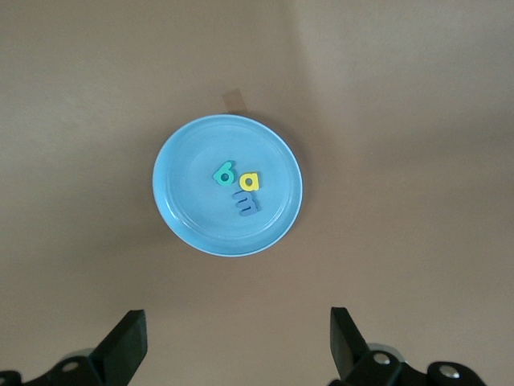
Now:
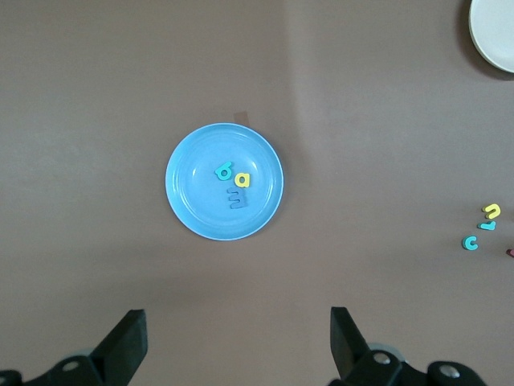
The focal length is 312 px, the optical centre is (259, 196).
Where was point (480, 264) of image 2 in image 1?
out of view
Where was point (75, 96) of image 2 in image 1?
[15, 105]
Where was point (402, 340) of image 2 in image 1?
[458, 328]
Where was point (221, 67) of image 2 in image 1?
[191, 29]
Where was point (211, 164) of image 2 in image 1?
[207, 167]
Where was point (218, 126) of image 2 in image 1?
[205, 120]
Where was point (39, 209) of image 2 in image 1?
[27, 243]
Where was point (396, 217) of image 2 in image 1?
[453, 198]
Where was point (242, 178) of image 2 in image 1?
[248, 179]
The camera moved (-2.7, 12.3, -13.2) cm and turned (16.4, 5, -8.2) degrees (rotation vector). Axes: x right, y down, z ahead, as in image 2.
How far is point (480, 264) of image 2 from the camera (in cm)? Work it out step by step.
Same point in image 1: out of view, so can't triangulate
Depth by eye ≈ 56.1 cm
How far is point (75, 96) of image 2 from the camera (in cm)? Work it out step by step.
Same point in image 1: (15, 105)
Lens distortion: small
Corrected for the turn = (15, 105) rotated by (-16.4, -5, 8.2) degrees = (-6, 158)
Shift in x = -6 - 75 = -81 px
Pixels from centre = -6 - 259 = -265 px
Depth = (focal length × move right - pixels from centre × move ahead) / shift = (312 × (-2.7) - (-265) × (-13.2)) / (-81) = (-842.4 - 3498) / (-81) = -4340.4 / (-81) = 53.6 cm
